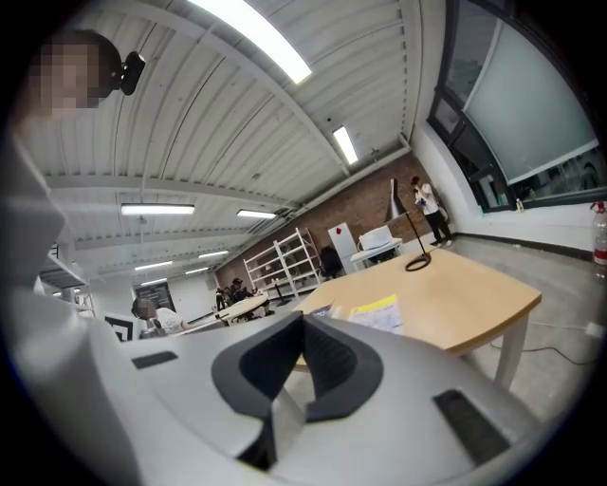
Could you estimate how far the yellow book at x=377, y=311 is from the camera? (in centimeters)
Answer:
43.0 centimeters
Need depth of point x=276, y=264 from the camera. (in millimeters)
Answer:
4978 millimeters
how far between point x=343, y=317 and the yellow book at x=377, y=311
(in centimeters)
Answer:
15.9 centimeters
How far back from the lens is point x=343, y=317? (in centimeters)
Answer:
54.0 centimeters
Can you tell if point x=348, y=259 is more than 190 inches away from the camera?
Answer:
no
